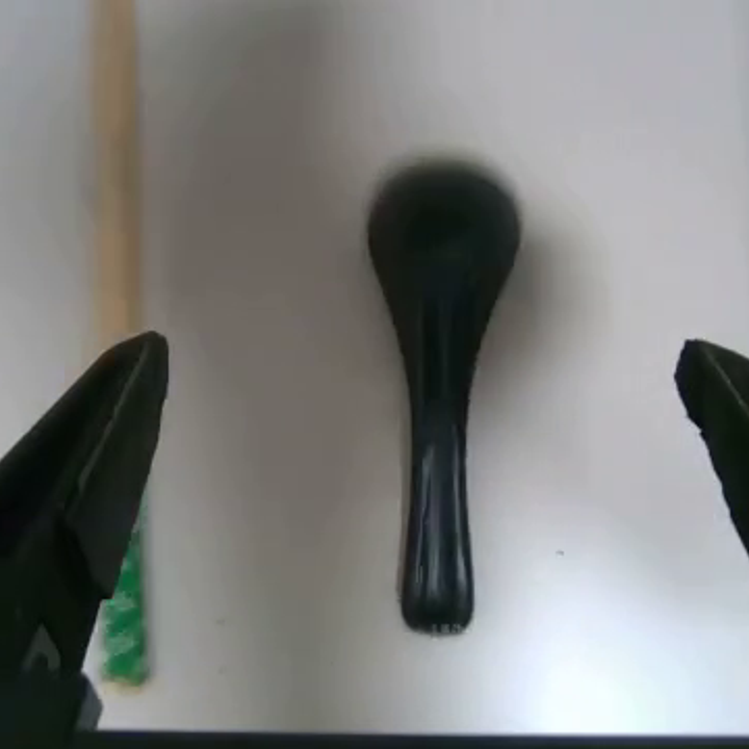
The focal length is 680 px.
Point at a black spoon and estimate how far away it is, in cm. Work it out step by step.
Location: (435, 435)
Edge pixels: (443, 163), (443, 633)
Size in pixels = 633 − 163 = 470 px
Physical size ≈ 15.0 cm
Depth = focal length × physical size / size in pixels = 680 × 15.0 / 470 = 21.7 cm
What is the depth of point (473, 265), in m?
0.212
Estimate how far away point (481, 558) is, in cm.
22.0
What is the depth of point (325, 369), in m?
0.223
